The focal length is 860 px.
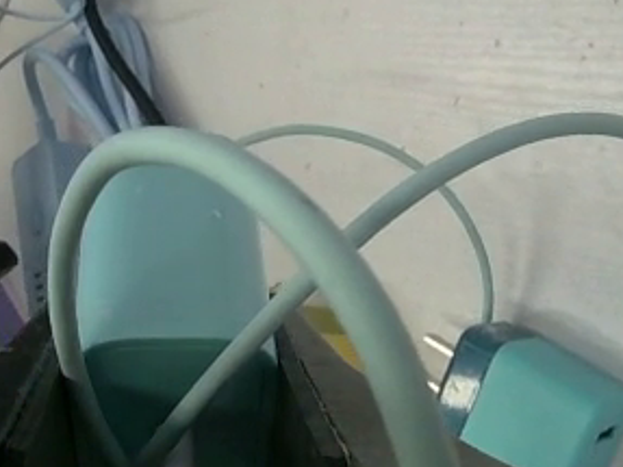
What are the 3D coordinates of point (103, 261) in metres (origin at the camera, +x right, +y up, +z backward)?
(-0.031, -0.004, -0.124)

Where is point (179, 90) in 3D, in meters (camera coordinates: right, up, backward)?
(-0.062, 0.067, -0.392)

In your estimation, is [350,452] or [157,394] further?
[157,394]

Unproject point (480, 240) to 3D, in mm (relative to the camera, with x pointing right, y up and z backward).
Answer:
(53, -2, -286)

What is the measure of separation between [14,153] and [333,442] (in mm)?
457

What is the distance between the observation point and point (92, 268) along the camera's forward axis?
0.410 feet

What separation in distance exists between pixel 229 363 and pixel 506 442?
0.157m

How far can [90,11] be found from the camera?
390 millimetres

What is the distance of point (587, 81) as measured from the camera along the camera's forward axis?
0.263 m

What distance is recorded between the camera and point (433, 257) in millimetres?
298

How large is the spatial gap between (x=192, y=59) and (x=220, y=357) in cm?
29.1

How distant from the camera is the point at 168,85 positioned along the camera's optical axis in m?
0.397

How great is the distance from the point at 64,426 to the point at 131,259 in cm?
2.6

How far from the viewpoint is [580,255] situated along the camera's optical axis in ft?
0.867

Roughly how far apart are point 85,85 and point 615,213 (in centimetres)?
24.9

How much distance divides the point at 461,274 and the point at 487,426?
0.183ft

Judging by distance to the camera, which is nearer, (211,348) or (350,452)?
(350,452)

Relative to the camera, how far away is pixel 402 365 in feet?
0.214

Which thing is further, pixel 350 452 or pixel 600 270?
pixel 600 270

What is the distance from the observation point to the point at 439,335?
29.7 cm

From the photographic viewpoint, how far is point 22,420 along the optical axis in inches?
3.50

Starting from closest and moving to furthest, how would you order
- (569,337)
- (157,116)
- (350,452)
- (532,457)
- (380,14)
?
(350,452)
(532,457)
(569,337)
(380,14)
(157,116)

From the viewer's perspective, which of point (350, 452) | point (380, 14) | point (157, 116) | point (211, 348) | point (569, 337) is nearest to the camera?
point (350, 452)
